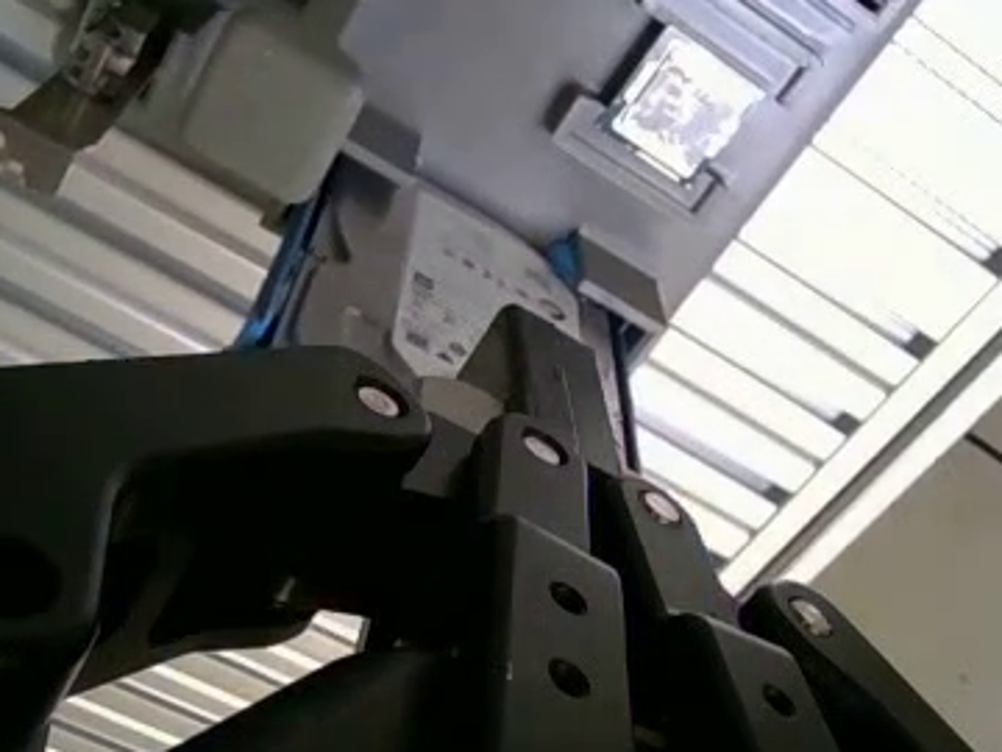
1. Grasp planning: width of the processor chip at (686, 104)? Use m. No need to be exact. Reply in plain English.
For the processor chip at (686, 104), the width is 0.04 m.
